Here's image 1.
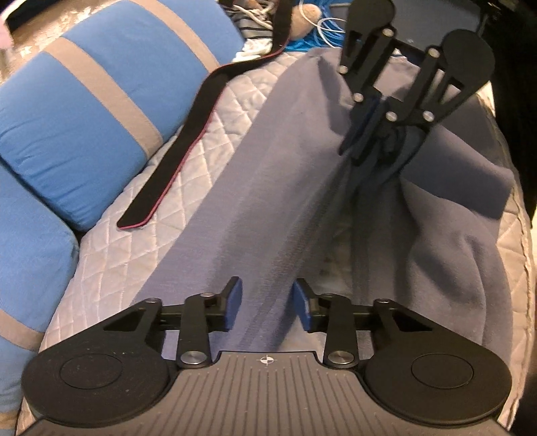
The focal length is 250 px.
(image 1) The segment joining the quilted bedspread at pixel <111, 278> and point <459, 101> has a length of 371 mm.
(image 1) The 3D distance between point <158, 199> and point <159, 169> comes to 65 mm.
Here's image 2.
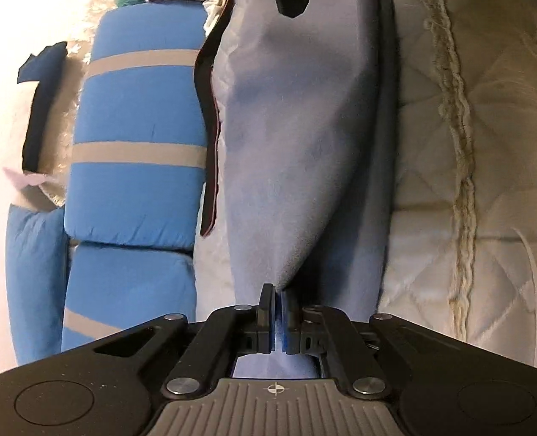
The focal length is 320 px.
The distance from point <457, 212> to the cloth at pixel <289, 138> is 100 mm.
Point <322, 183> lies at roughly 156 mm from the camera.
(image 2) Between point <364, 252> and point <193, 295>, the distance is 516 mm.
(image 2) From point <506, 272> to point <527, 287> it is 15 mm.
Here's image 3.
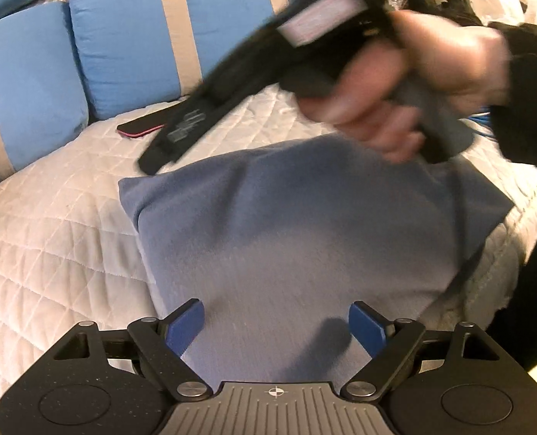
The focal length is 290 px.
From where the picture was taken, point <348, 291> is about 172 mm away.
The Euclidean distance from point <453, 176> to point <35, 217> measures 471 mm.
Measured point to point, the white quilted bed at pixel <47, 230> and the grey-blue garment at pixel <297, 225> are 284 mm apart.
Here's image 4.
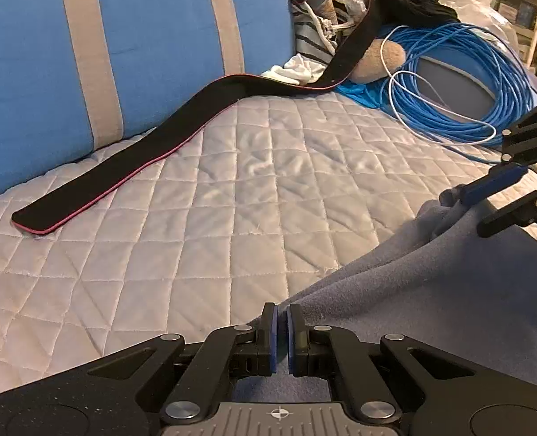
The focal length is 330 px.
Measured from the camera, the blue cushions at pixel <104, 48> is 329 mm away.
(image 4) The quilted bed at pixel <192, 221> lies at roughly 301 mm from the camera.
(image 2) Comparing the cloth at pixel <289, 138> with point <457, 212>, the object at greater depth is the cloth at pixel <289, 138>.
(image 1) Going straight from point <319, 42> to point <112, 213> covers 576 mm.
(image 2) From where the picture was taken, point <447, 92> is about 129 mm away.
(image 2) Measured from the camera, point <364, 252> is 154 mm away.
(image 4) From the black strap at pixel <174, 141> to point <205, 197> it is 107 mm.
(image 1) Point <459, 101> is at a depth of 108 mm.
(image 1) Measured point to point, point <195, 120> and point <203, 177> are 141 mm apart.
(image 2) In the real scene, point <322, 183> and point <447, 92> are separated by 80 mm, point to point.
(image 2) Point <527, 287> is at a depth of 107 mm.
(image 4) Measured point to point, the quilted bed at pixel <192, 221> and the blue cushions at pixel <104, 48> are 251 mm apart.
